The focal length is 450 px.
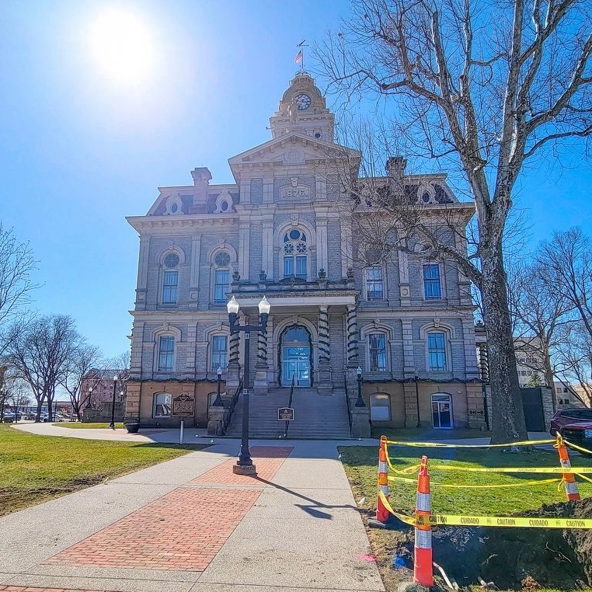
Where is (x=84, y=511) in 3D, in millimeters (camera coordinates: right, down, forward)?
(-3137, 3192, 6774)

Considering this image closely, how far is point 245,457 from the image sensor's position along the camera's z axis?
10.5 m

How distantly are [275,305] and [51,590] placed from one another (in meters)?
21.2

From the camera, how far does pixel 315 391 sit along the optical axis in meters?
24.1

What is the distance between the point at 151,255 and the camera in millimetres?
30615

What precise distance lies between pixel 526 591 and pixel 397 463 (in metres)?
7.28

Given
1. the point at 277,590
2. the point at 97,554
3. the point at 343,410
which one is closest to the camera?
the point at 277,590

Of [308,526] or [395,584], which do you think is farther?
[308,526]

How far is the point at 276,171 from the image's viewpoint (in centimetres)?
2886

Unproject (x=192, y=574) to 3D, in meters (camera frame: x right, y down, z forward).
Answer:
(-1.00, 2.67, 4.39)

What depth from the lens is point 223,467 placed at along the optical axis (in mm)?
11252

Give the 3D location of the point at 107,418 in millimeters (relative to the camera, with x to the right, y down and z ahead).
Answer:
(-16944, 10989, 41025)

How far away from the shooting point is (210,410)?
20547 mm

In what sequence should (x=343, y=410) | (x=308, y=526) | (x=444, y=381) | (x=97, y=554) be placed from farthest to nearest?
1. (x=444, y=381)
2. (x=343, y=410)
3. (x=308, y=526)
4. (x=97, y=554)

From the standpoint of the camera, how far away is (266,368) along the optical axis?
992 inches

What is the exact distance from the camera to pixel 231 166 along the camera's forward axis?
29232mm

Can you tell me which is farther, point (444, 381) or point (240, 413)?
point (444, 381)

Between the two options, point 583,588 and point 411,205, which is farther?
point 411,205

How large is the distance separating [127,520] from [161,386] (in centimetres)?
2311

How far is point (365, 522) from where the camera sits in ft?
20.8

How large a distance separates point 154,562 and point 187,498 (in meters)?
3.18

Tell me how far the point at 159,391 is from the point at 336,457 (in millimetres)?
18154

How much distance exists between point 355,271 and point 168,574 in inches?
946
